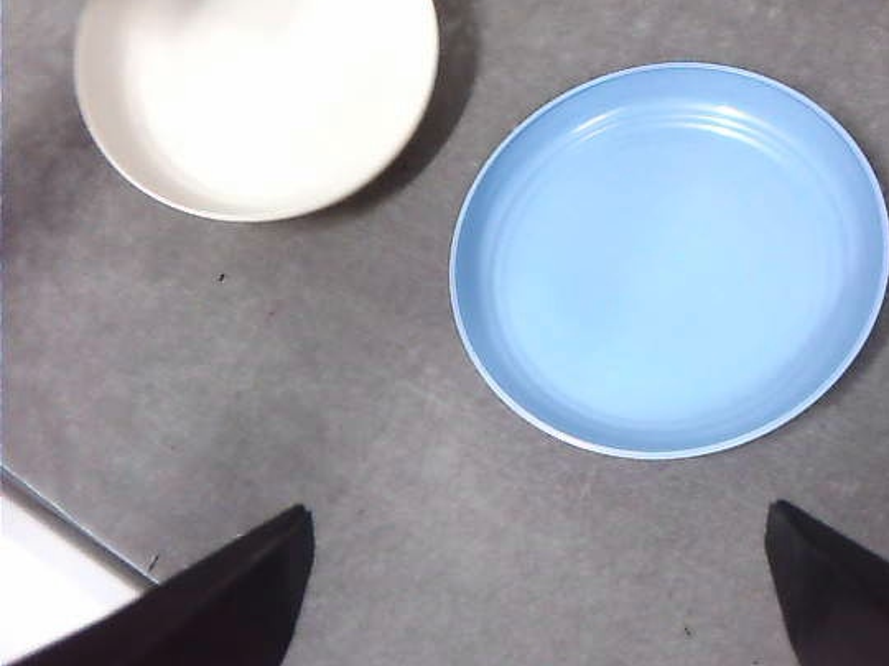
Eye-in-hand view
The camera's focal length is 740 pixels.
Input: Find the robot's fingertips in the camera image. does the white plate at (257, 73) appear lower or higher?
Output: Higher.
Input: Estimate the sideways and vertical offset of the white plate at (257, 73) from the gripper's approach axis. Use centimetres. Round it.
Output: Left by 17 cm, up by 6 cm.
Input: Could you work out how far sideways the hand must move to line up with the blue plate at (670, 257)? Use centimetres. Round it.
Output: Right by 6 cm.
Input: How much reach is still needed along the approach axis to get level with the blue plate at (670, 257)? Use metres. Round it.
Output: 0.25 m.
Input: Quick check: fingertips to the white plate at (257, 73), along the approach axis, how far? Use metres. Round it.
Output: 0.38 m.
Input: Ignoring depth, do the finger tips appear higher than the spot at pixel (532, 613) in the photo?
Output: Yes.
